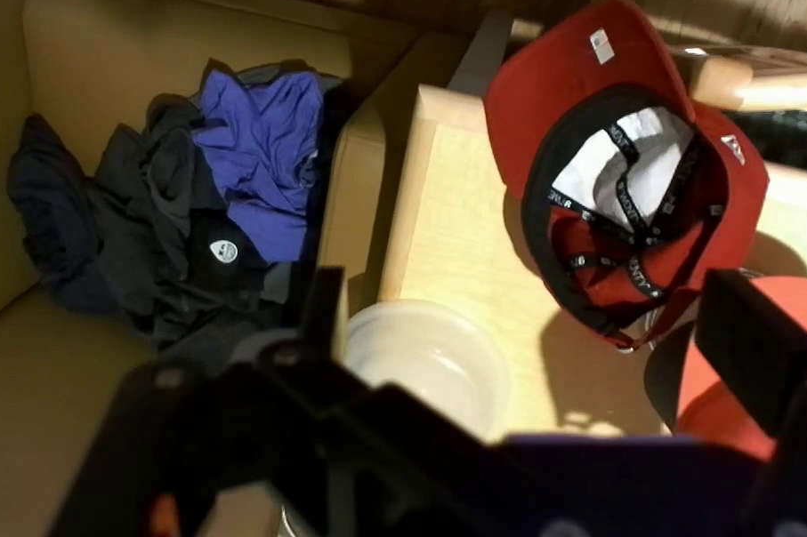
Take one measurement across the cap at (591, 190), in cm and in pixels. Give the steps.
Physical size ≈ 18.3 cm
Edges: (527, 245), (696, 103)
Size in pixels = √((696 - 527)² + (245 - 103)²) = 221 px
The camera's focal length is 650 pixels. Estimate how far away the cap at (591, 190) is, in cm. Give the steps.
Depth = focal length · physical size / size in pixels = 650 · 18.3 / 221 = 53.8 cm
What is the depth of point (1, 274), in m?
1.076
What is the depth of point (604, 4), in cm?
52.2
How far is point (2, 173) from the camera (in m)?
1.025
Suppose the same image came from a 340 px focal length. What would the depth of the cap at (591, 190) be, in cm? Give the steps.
Depth = focal length · physical size / size in pixels = 340 · 18.3 / 221 = 28.2 cm
